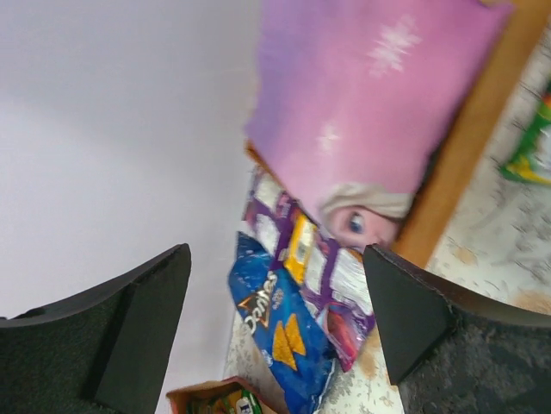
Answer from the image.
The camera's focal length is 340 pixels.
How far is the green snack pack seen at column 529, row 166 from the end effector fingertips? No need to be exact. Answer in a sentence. The distance from the fingertips to the green snack pack seen at column 529, row 166 is 207mm.
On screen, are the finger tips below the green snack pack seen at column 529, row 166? Yes.
